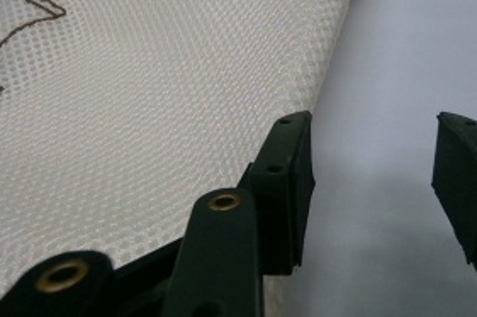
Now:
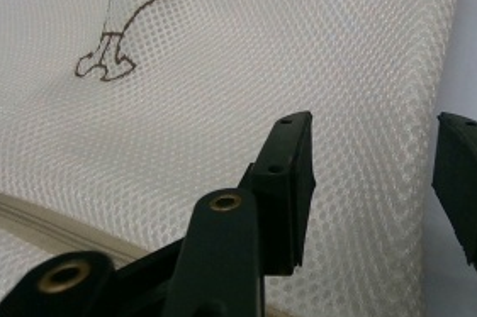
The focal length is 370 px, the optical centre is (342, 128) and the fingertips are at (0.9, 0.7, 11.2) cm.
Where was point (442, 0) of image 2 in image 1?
[319, 23]
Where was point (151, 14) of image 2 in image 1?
[31, 36]
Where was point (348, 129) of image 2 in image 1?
[223, 149]
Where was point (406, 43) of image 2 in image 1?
[280, 61]
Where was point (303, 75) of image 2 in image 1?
[185, 98]
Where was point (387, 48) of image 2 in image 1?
[264, 67]
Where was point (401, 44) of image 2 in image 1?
[276, 63]
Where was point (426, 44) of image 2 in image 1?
[298, 63]
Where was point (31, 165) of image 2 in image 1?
out of view
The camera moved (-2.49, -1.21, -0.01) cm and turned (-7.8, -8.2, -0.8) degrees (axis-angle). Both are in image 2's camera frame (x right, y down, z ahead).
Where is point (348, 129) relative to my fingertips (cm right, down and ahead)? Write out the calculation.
Same point in image 1: (223, 149)
Lens distortion: small
Without the rotation = (223, 149) rotated by (7.8, 8.2, 0.8) degrees = (279, 97)
Disparity in x = 279 - 348 = -69 px
Pixels from centre = 279 - 342 = -63 px
Depth = (focal length * move right - pixels from centre * move ahead) / disparity = (370 * (-2.49) - (-63) * (-0.01)) / (-69) = (-921.3 - 0.63) / (-69) = -921.93 / (-69) = 13.4 cm
Right of the camera = (x - centre x) * depth / focal length = (348 - 342) * 13.4 / 370 = 0.2 cm
Down from the camera = (y - centre y) * depth / focal length = (129 - 128) * 13.4 / 370 = 0.0 cm
From the fingertips = (right, down, depth) - fingertips = (0.2, 0.0, 13.4) - (0.9, 0.7, 11.2) = (-0.7, -0.7, 2.2) cm
Is that point where the fingertips would close? no
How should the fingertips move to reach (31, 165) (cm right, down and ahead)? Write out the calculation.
Same point in image 1: out of view, so can't triangulate
Depth: about 17.3 cm
Right of the camera: about -14.7 cm
Down from the camera: about 1.7 cm
From the fingertips = (right, down, depth) - fingertips = (-14.7, 1.7, 17.3) - (0.9, 0.7, 11.2) = (-15.6, 1.0, 6.1) cm
Is that point where the fingertips would close? no
